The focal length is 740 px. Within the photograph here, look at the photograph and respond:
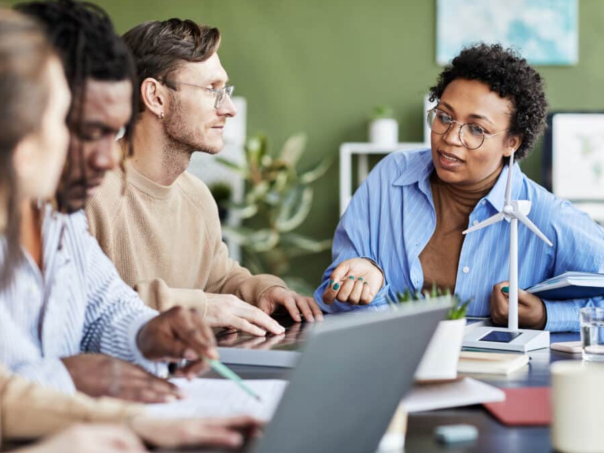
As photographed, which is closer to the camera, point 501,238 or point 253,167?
point 501,238

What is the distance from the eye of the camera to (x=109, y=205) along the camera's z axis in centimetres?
195

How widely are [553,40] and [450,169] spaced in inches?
126

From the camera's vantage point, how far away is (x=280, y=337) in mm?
1536

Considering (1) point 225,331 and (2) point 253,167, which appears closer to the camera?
(1) point 225,331

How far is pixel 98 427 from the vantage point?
2.43 feet

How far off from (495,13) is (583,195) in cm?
135

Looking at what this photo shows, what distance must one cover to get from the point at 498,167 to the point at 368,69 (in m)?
2.91

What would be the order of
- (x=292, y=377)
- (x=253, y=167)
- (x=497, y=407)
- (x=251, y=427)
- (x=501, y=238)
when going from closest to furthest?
(x=292, y=377)
(x=251, y=427)
(x=497, y=407)
(x=501, y=238)
(x=253, y=167)

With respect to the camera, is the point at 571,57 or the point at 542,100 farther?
the point at 571,57

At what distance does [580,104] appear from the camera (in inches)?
192

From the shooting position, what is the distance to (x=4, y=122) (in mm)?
768

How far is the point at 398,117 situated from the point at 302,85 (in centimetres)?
68

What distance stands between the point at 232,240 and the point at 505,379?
3632 millimetres

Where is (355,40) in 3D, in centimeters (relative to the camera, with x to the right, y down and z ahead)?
(36, -125, 498)

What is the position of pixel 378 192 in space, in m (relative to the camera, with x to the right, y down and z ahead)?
(0.23, -0.10, 2.23)

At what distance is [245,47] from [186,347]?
4159 mm

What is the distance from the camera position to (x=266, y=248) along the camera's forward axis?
4.86m

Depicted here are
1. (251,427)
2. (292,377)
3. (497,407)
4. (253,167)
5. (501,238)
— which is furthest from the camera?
(253,167)

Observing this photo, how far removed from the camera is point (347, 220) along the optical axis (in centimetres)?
218

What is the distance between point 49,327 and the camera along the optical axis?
109 centimetres

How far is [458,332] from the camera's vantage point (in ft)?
3.69

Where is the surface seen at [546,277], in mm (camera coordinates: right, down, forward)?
(659, 138, 1997)
